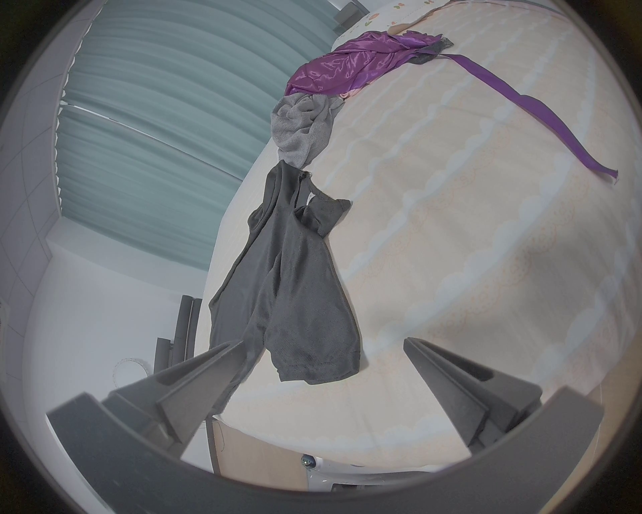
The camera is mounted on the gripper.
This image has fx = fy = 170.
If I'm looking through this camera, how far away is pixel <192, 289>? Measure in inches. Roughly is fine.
About 82 inches from the camera.
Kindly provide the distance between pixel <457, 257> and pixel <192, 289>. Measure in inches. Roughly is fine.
~110 inches
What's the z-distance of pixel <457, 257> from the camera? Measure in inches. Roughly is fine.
The camera is 4 inches from pixel <457, 257>.
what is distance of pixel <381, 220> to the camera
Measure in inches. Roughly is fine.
About 7 inches.
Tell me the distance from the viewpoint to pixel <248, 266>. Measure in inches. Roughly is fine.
About 16 inches from the camera.
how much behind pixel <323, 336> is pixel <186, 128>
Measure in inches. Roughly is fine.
by 33 inches
